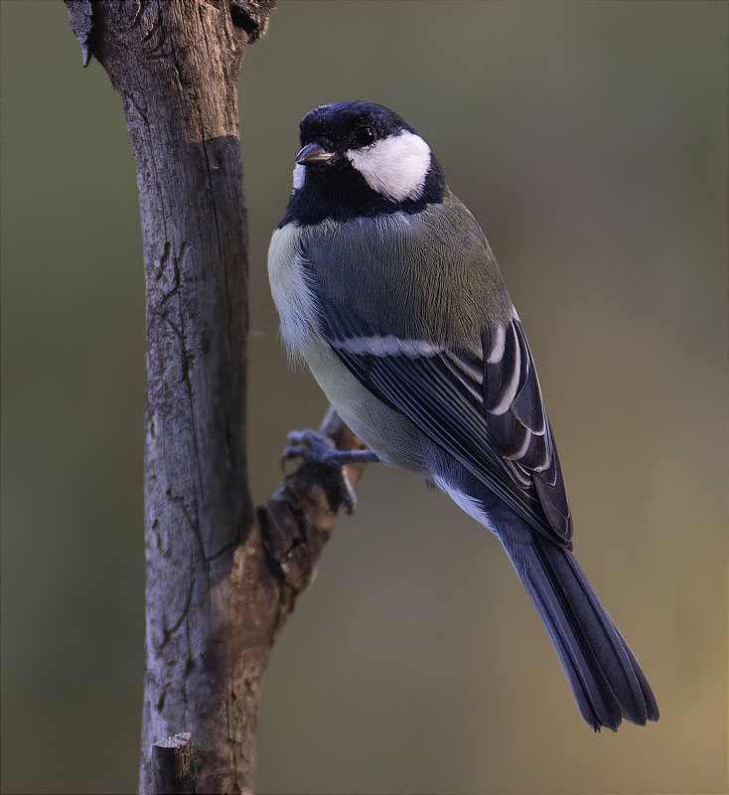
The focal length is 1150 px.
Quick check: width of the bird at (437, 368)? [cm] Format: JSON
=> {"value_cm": 5.1}
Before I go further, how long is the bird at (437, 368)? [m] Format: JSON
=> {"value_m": 0.133}
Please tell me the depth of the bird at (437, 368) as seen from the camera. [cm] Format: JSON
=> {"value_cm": 22.3}
